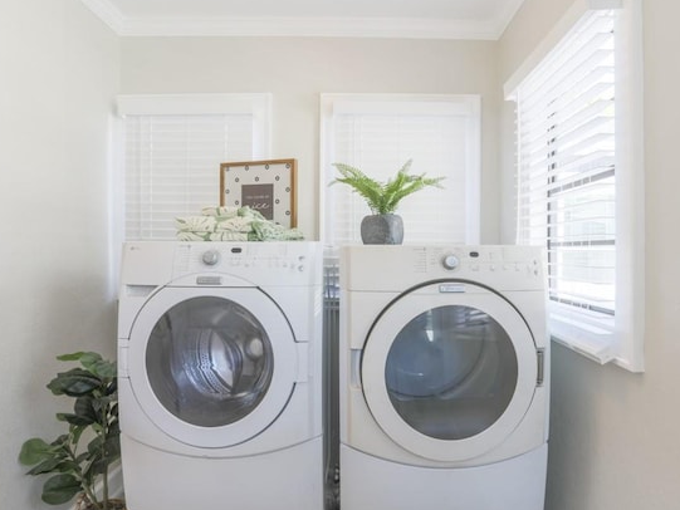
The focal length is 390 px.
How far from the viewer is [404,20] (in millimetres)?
2009

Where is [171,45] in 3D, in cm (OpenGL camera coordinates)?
(-89, 112, -213)

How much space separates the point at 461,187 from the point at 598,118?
0.92m

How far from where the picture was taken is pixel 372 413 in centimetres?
119

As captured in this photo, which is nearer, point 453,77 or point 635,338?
point 635,338

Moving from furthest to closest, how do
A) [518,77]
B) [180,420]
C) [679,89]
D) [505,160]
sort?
[505,160] > [518,77] > [180,420] > [679,89]

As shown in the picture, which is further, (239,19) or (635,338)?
(239,19)

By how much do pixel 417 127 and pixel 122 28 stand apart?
5.40ft

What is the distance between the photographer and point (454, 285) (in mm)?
1173

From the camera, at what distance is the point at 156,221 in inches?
84.0

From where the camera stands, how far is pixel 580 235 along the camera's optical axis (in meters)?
1.27

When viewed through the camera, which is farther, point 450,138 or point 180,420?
point 450,138

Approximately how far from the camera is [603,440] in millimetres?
1126

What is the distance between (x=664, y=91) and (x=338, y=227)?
1.45 m

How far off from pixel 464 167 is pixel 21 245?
1.98m

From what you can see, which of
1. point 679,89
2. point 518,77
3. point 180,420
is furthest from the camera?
point 518,77

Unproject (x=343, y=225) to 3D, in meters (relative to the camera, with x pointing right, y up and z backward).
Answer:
(0.03, 0.16, -2.08)

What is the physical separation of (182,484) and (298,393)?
1.62 ft

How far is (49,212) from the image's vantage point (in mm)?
1652

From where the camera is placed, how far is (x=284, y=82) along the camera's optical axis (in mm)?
2098

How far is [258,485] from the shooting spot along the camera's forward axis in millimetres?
1287

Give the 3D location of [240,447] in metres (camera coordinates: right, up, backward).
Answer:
(-0.32, -0.63, -1.27)

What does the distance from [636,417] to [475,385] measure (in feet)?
1.39
